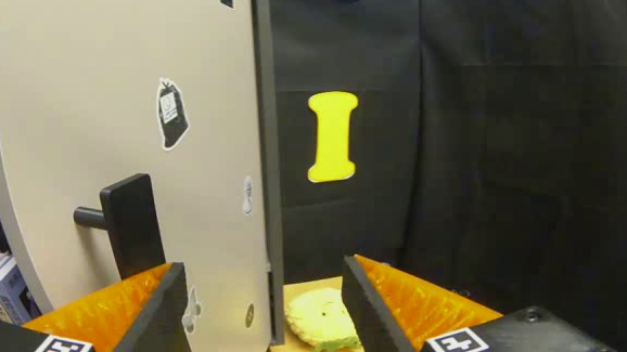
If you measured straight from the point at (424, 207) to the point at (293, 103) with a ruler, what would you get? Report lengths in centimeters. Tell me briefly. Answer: The real-world distance between the point at (424, 207) and the point at (293, 103) is approximately 66 cm.
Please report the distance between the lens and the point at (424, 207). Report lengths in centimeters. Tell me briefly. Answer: The point at (424, 207) sits 127 cm from the camera.
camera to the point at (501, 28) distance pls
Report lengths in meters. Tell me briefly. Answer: From the lens, the point at (501, 28) is about 0.85 m away.
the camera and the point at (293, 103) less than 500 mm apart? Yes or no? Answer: no
